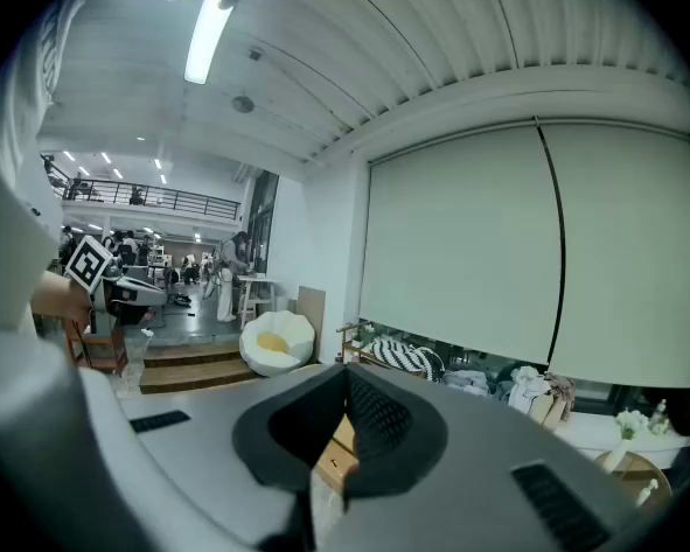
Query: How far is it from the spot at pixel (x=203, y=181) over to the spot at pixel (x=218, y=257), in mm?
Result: Somewhere around 2759 millimetres.
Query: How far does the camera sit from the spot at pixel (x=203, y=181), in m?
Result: I'd estimate 3.534 metres.
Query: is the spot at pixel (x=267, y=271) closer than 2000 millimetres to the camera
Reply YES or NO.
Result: NO
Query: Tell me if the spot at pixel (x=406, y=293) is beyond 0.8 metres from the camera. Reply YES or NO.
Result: YES
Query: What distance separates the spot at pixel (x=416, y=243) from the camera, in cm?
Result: I'd estimate 156.5 centimetres.
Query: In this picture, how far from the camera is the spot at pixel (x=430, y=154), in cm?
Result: It's about 146.5 centimetres away.
